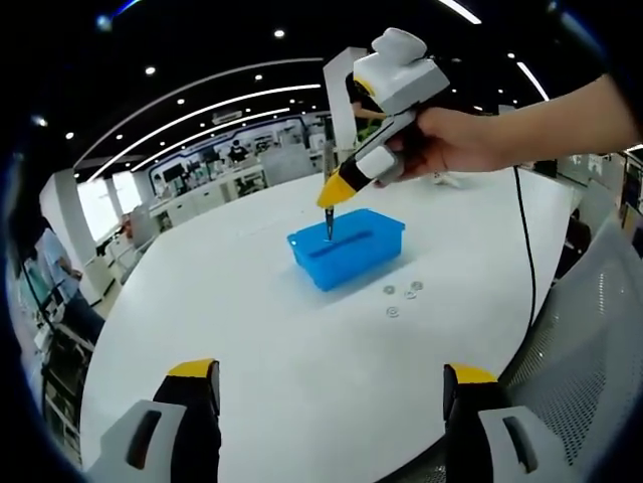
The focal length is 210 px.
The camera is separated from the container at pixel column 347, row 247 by 15.5 inches.
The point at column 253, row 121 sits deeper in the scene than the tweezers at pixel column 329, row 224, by 136.5 inches.
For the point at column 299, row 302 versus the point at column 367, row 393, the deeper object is the point at column 299, row 302.
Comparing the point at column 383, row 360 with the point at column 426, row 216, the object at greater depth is the point at column 426, row 216.
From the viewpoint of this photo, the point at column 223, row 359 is 8.8 inches away.
